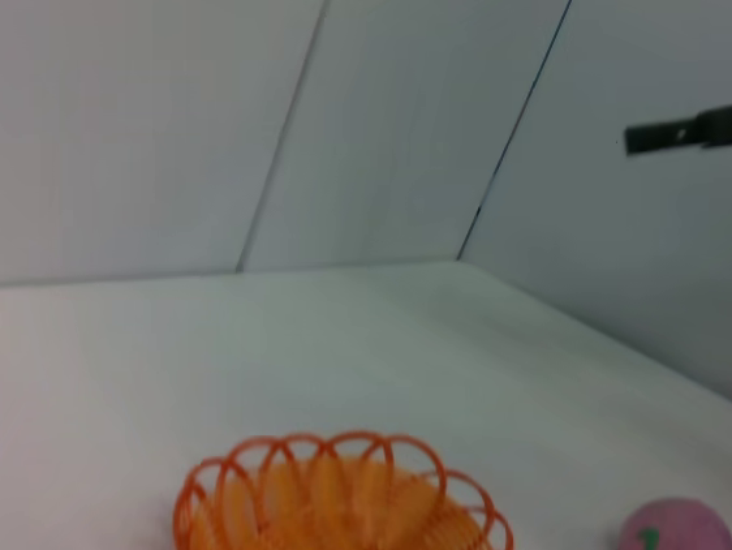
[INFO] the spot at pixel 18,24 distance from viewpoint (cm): 43
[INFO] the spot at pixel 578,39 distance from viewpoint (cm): 87
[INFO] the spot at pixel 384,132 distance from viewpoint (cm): 72
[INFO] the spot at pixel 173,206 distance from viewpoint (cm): 58
